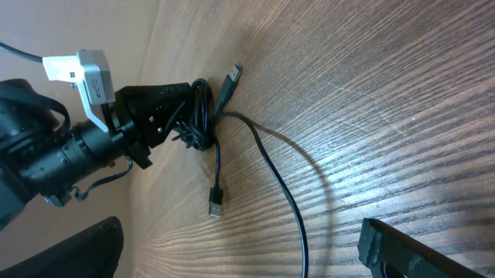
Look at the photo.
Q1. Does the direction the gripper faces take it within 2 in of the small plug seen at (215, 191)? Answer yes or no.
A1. no

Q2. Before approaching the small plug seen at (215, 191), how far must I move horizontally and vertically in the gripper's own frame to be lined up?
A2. left by 1.3 in, then down by 3.6 in

